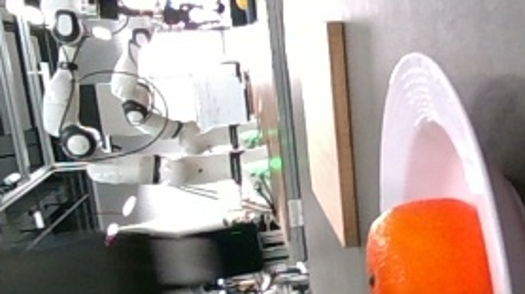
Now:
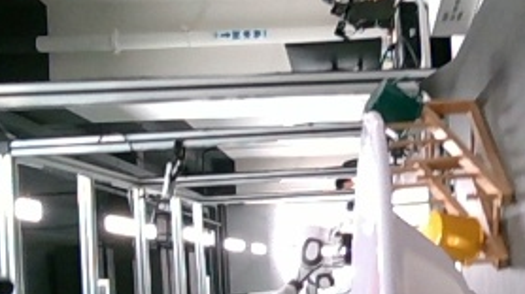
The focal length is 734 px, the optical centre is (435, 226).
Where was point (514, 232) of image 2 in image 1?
out of view
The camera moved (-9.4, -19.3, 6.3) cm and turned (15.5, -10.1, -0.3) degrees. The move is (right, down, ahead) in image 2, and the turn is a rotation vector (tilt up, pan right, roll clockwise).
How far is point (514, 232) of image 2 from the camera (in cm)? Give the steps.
In image 1: out of view, so can't triangulate
Depth ≈ 94.0 cm
